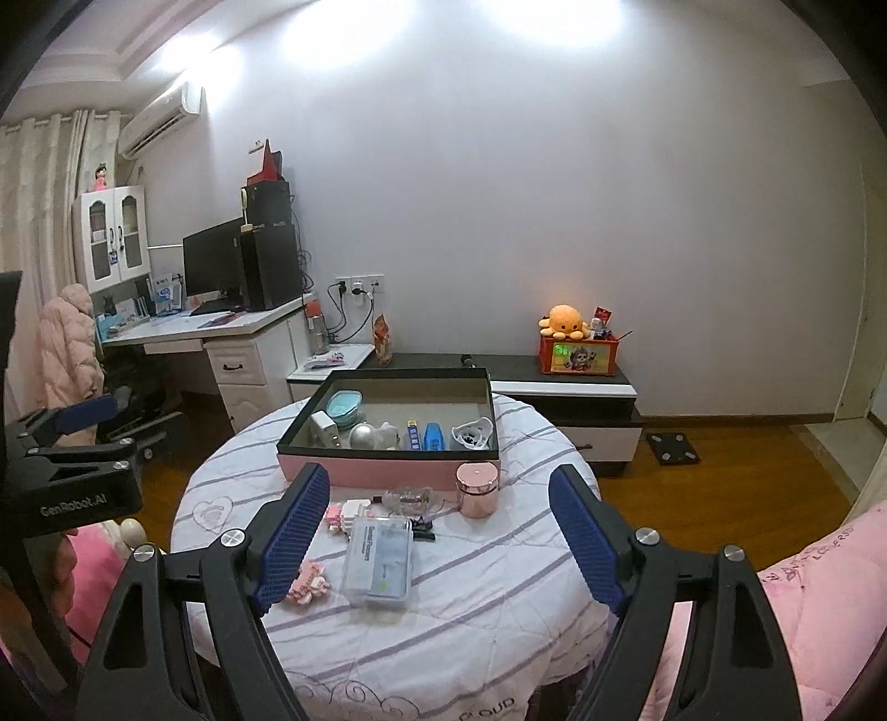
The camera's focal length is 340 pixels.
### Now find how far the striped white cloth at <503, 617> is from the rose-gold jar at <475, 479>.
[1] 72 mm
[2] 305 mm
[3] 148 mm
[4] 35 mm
[3]

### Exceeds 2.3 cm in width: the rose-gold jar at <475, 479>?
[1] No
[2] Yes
[2]

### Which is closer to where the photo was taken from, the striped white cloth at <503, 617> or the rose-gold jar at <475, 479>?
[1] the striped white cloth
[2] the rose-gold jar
[1]

